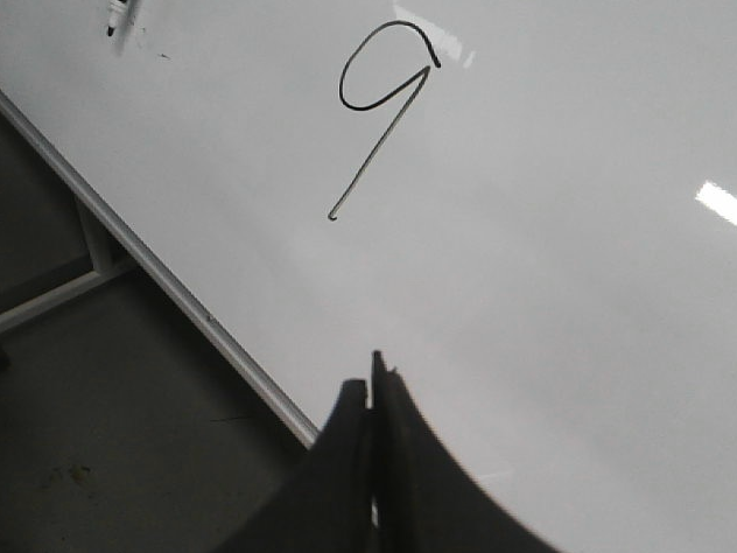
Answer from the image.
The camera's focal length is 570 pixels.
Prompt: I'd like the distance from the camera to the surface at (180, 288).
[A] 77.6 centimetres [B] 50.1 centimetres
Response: [B] 50.1 centimetres

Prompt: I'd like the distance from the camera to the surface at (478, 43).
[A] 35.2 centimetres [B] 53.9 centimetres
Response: [A] 35.2 centimetres

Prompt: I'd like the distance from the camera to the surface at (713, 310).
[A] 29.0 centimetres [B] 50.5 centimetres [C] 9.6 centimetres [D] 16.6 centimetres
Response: [A] 29.0 centimetres

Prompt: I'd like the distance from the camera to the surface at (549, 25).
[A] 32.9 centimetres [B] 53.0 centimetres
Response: [A] 32.9 centimetres

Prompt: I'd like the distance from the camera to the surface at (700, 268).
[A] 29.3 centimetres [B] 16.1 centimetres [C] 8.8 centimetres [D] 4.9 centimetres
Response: [A] 29.3 centimetres

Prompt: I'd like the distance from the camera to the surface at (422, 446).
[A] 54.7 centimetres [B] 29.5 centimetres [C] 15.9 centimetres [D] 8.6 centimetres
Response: [D] 8.6 centimetres

